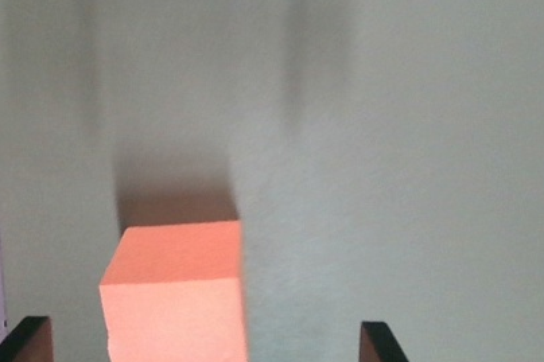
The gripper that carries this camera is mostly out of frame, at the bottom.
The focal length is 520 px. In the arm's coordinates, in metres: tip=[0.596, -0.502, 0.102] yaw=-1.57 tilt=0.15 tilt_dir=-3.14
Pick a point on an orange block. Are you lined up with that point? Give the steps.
Orange block: pixel (171, 285)
Spot straight below the gripper: (214, 270)
Error right in the image ≈ -0.017 m
Error up in the image ≈ -0.003 m
Image right, in the arm's axes = (cos(yaw), sin(yaw)) = (cos(-1.57), sin(-1.57)) = (0.001, -1.000)
Image up, in the arm's axes = (-sin(yaw), cos(yaw)) = (1.000, 0.001)
Move = error right * image right + error up * image up = -0.017 * (0.001, -1.000) + (-0.003) * (1.000, 0.001) = (-0.003, 0.017) m
Target = tip + move = (0.596, -0.502) + (-0.003, 0.017) = (0.593, -0.485) m
Distance to move = sqrt((-0.003)^2 + 0.017^2) = 0.017 m
Lined up (within 0.02 m)? 0.017 < 0.02, so yes
